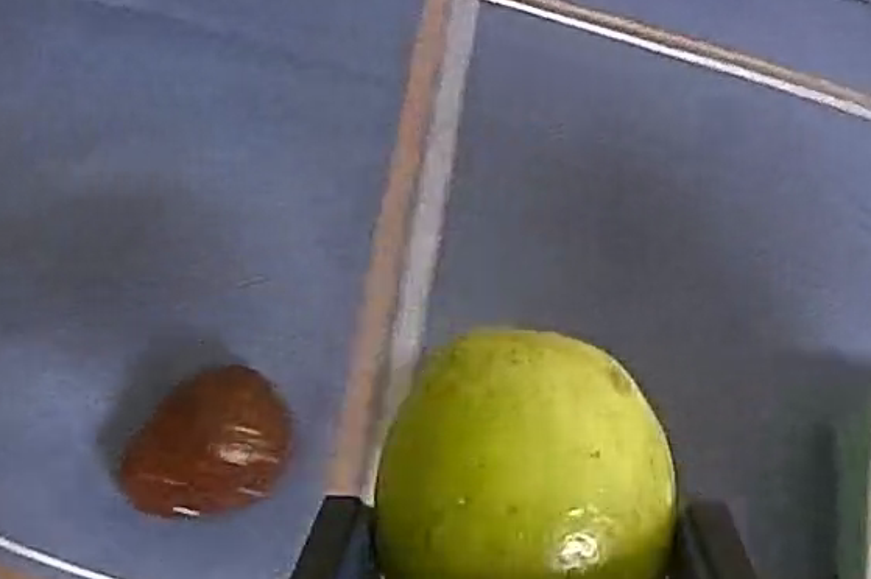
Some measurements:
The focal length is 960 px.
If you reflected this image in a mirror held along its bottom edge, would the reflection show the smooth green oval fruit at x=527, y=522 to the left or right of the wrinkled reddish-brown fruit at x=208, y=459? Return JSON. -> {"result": "right"}
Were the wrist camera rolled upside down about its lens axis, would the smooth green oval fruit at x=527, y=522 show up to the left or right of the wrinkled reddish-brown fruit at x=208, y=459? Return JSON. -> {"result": "left"}
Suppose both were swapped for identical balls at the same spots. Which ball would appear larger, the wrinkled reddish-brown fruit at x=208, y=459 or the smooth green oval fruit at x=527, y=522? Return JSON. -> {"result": "the smooth green oval fruit"}
